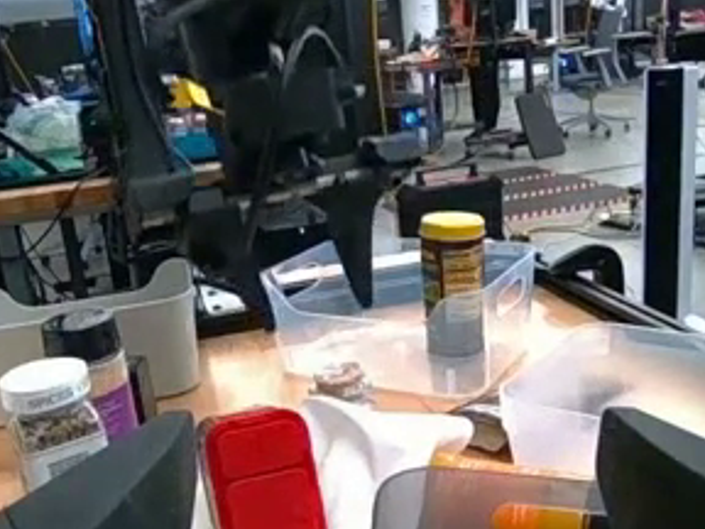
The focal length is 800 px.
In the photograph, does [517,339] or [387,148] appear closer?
[387,148]

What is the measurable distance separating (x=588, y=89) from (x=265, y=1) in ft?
16.49

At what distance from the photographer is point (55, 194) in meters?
2.01

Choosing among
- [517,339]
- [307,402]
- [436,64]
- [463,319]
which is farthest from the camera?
[436,64]

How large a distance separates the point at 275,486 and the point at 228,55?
25.3cm

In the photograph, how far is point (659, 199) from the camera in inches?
117.27

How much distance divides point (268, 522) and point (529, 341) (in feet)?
1.24

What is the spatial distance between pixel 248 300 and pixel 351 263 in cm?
6.7

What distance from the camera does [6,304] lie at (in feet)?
2.33

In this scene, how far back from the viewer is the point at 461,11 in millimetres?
5065

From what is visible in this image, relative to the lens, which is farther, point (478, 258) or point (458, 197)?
point (458, 197)

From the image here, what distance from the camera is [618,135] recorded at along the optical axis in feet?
16.77

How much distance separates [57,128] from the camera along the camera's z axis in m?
2.42

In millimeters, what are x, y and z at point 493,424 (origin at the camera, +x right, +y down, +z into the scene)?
(90, 104, 511)

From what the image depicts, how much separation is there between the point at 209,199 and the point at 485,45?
491.0 cm

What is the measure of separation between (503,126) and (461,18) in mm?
736

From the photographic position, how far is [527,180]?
15.961 ft

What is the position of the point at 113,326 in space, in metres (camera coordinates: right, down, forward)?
(-0.145, 0.038, 0.476)

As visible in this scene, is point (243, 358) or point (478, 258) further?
point (243, 358)

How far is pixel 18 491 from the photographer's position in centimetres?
50.7

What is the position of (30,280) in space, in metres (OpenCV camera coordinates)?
(-0.909, 0.046, 2.206)

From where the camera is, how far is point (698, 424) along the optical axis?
18.86 inches

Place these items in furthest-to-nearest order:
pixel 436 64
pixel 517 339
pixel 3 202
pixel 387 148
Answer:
pixel 436 64 → pixel 3 202 → pixel 517 339 → pixel 387 148
